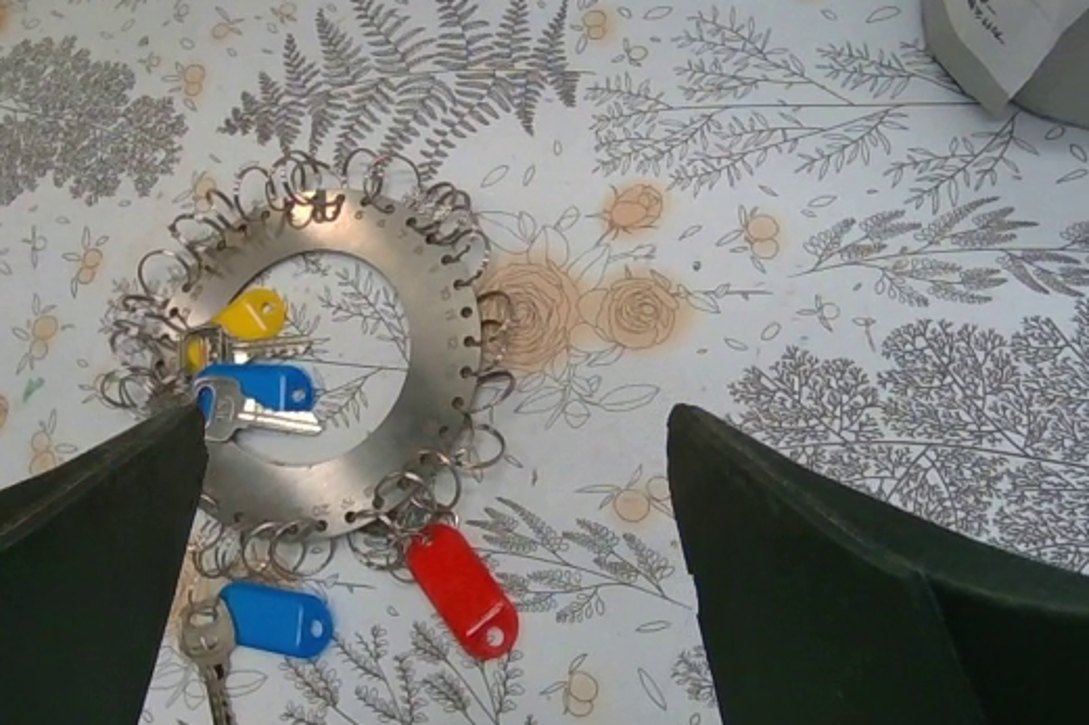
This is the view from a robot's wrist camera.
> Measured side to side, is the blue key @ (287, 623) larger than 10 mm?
Yes
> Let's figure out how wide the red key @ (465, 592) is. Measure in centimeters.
Probably around 2.2 cm.
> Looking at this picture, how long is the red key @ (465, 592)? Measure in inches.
Looks like 1.9 in.
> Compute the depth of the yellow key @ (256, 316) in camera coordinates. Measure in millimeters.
330 mm, roughly.
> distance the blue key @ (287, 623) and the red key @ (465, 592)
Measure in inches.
Close to 2.6 in.
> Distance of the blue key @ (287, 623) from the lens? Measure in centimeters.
Around 28.8 cm.
